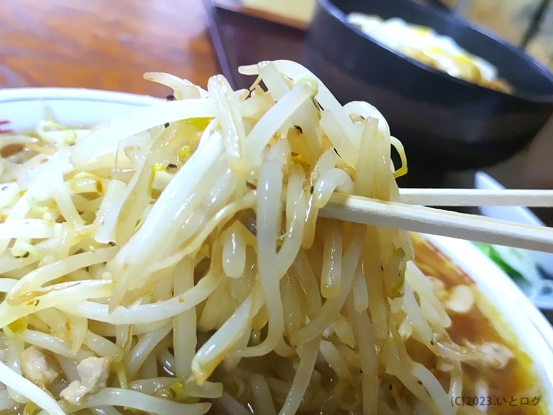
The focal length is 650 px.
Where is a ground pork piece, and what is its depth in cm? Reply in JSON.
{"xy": [88, 379], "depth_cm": 17.2}
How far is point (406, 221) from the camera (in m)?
0.16
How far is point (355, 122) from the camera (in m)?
0.17
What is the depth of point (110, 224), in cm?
16.7
